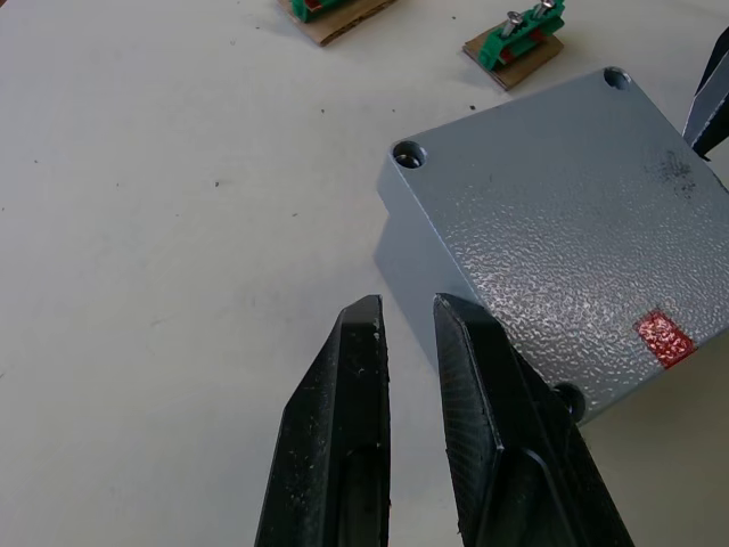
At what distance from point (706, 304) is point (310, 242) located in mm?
104

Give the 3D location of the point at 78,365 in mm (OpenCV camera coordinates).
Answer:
(-75, 24, 117)

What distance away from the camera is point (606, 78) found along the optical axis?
11.9 centimetres

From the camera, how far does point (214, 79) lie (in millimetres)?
156

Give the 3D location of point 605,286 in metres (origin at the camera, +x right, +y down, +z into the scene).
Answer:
(0.052, 0.002, 0.096)

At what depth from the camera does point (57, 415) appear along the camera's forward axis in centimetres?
11.2

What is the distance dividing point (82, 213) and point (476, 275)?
114mm

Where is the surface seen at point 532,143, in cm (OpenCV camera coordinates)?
(4.0, -3.2, 10.6)

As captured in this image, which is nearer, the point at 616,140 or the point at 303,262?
the point at 616,140

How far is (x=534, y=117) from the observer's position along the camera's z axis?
0.109 meters

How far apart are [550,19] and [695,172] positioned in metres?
0.108

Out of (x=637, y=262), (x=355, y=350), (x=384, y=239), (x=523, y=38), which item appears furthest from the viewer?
(x=523, y=38)

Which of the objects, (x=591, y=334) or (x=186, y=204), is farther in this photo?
(x=186, y=204)

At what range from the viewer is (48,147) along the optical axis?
0.446 feet

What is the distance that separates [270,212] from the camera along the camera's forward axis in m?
0.143

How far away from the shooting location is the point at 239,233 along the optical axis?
0.454 ft

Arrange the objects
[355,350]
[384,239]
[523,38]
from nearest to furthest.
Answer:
[355,350] < [384,239] < [523,38]

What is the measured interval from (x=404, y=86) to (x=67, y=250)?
0.421 ft

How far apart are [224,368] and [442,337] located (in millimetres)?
64

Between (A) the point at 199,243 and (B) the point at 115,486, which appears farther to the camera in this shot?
(A) the point at 199,243

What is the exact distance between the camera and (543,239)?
9.8 cm

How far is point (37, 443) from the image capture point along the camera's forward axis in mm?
110

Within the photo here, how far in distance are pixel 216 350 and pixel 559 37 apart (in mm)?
197
